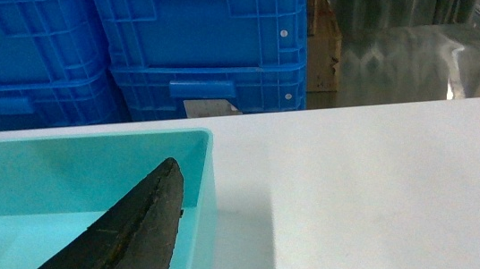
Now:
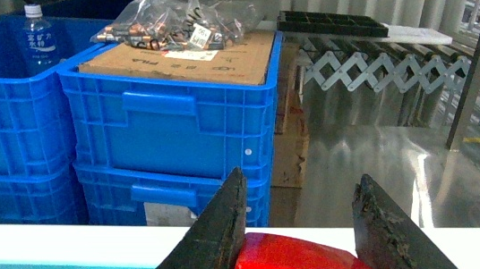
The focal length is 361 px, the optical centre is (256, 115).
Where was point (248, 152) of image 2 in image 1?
[284, 33]
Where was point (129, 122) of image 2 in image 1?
[158, 15]
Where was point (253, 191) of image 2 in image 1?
[292, 75]
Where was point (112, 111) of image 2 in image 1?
[138, 4]
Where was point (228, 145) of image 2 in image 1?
[263, 27]
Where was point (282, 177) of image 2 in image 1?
[316, 81]
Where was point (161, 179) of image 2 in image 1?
[197, 72]
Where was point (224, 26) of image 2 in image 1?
out of view
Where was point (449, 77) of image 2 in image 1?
out of view
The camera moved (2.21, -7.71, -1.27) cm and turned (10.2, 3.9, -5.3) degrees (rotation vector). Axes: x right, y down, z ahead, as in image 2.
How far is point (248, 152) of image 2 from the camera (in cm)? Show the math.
Same point in image 1: (284, 33)
Lens distortion: small
Without the rotation = (284, 33) rotated by (-10.2, -3.9, 5.3) degrees = (263, 100)
Parallax in y = 100 - 152 = -52 px
Pixels from centre = 100 - 115 = -15 px
Depth = (focal length * move down - pixels from centre * move ahead) / parallax = (361 * (-7.71) - (-15) * (-1.27)) / (-52) = (-2783.31 - 19.05) / (-52) = -2802.36 / (-52) = 53.9 cm
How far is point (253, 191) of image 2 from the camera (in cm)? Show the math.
Same point in image 1: (292, 75)
Lens distortion: small
Without the rotation = (292, 75) rotated by (-10.2, -3.9, 5.3) degrees = (268, 142)
Parallax in y = 142 - 191 = -49 px
Pixels from centre = 142 - 115 = 27 px
Depth = (focal length * move down - pixels from centre * move ahead) / parallax = (361 * (-7.71) - 27 * (-1.27)) / (-49) = (-2783.31 - (-34.29)) / (-49) = -2749.02 / (-49) = 56.1 cm
